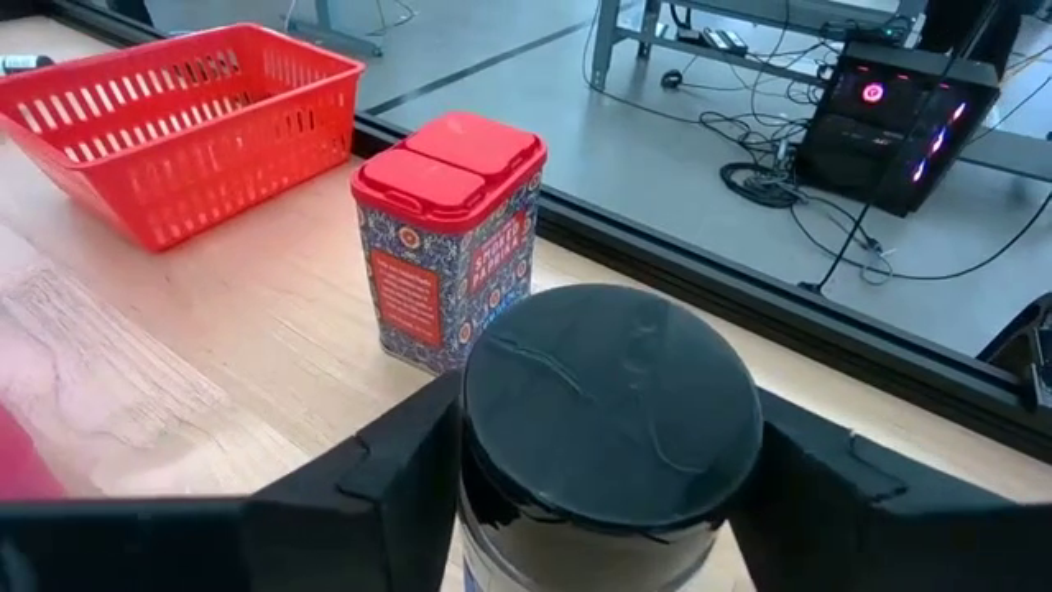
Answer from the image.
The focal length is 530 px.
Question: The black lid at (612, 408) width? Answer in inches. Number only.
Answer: 1.7

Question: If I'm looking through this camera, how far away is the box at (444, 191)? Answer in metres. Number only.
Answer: 0.167

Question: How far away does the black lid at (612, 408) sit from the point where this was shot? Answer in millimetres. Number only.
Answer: 75

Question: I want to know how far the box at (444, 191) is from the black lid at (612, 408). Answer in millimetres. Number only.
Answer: 111

